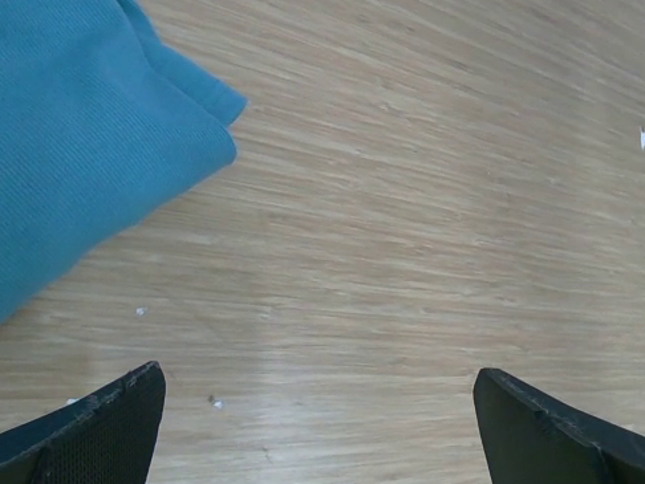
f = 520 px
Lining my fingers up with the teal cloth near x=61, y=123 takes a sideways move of 10 cm to the left.
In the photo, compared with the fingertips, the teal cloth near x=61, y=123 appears higher.
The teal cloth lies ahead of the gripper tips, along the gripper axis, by 10 cm.
